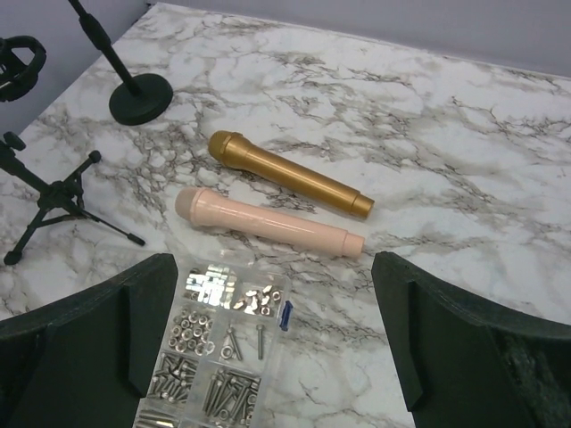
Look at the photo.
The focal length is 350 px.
Is the left half of the image free of the mic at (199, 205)?
no

If the camera turned toward the mic and badly overshot, from which edge of the view would the mic leave, left or right?
right

